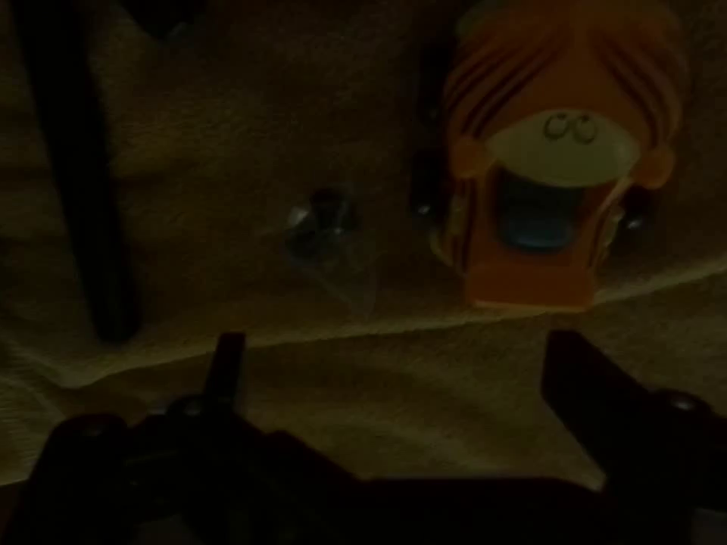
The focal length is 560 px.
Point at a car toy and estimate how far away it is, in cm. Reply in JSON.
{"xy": [552, 175], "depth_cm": 18.1}
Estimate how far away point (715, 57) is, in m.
0.20
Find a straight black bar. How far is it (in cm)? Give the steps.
Position in the image: (76, 175)
Edge pixels: (52, 174), (109, 160)
Size in the image = sqrt((109 - 52)**2 + (174 - 160)**2) = 59 px
Physical size ~ 2.5 cm
Distance from the camera = focal length * physical size / size in the image = 560 * 2.5 / 59 = 23.7 cm
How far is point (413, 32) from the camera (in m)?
0.21
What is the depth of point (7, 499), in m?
0.42
